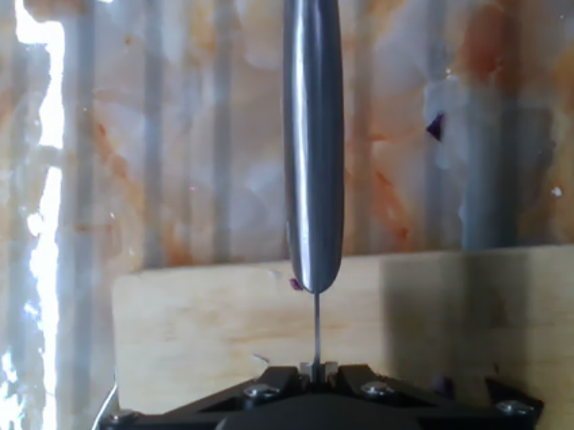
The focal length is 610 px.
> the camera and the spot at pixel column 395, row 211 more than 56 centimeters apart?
Nope
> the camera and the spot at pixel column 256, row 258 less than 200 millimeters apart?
Nope
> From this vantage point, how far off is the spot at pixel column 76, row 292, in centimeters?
Roughly 36.3 centimeters
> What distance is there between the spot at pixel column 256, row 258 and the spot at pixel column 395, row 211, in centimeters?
Roughly 8.3 centimeters
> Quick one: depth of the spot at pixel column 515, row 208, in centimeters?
Roughly 32.4 centimeters
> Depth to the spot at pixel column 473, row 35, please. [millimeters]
Roughly 326 millimeters
